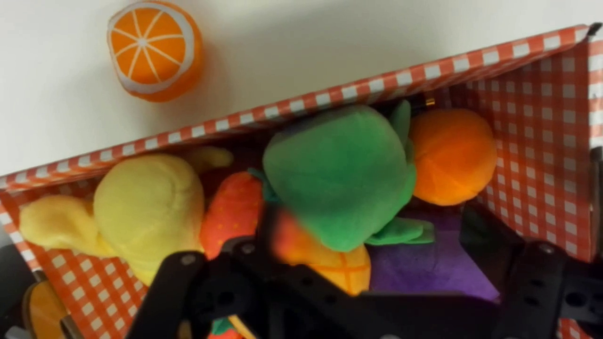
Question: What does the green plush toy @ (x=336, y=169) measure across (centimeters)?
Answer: 5.7 centimeters

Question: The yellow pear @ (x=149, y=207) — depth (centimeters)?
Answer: 14.6 centimeters

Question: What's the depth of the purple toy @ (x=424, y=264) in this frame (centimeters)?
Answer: 18.5 centimeters

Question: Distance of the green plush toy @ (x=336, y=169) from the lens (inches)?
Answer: 5.6 inches

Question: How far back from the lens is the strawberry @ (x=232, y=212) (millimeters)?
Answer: 159 millimeters

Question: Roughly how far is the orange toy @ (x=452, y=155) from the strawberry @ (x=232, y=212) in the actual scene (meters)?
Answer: 0.116 meters

